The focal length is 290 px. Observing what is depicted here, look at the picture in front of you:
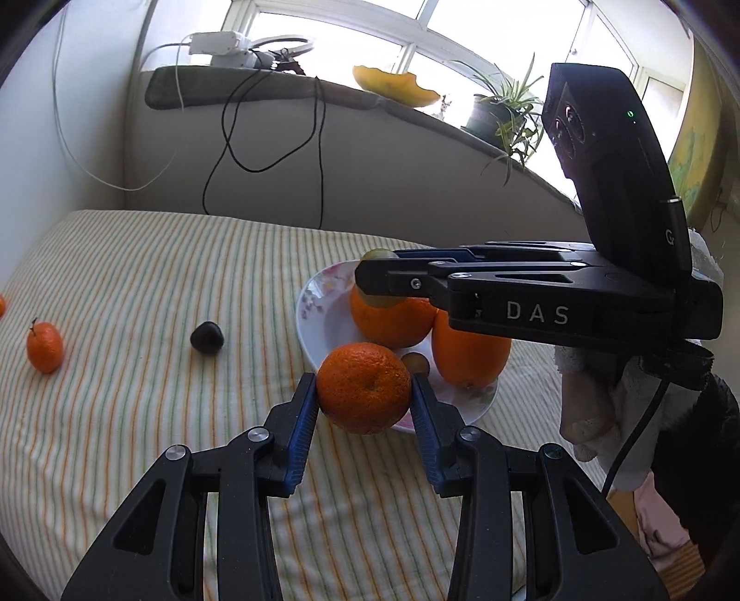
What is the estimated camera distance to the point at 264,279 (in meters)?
0.26

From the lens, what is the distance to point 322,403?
4.25 inches

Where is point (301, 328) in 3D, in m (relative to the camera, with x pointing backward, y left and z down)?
(-0.190, 0.042, 0.014)

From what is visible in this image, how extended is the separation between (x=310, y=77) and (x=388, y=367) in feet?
1.62

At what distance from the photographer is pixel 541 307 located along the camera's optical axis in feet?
0.23

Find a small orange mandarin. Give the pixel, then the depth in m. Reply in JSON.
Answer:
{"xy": [364, 387], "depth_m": 0.103}

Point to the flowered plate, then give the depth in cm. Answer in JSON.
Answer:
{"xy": [311, 296], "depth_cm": 22.2}

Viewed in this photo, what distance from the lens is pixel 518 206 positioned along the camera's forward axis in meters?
0.63

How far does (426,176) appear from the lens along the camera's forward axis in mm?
533

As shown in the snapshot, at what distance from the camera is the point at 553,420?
0.24 meters

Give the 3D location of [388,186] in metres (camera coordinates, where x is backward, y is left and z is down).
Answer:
(-0.533, -0.049, -0.244)

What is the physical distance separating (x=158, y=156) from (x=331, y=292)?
449mm

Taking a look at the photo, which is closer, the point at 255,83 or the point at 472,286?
the point at 472,286

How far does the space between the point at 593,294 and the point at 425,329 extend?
16.0 cm

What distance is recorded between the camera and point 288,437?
7.7cm

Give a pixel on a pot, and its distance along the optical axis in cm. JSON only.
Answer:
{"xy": [502, 116], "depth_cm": 43.2}

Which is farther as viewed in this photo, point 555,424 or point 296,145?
point 296,145

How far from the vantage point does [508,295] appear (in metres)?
0.07

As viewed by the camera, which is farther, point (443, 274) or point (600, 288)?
point (443, 274)

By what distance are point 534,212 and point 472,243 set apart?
216mm
